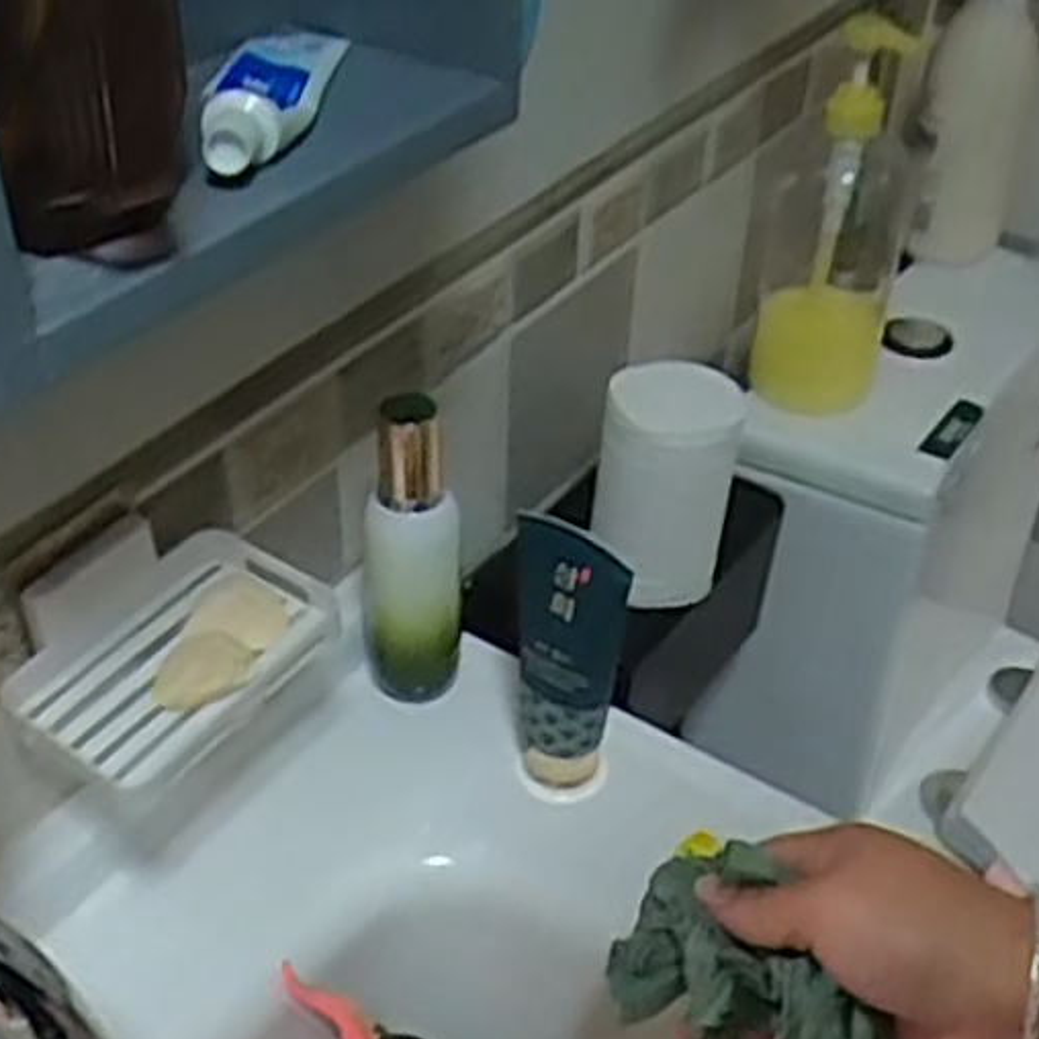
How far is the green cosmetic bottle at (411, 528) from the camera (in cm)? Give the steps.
Edge pixels: (411, 391), (411, 703)
Physical size ≈ 14.9 cm
Size in the image = 703 - 391 = 312 px
Focal length ≈ 1400 px
Depth = focal length * physical size / size in the image = 1400 * 14.9 / 312 = 66.9 cm
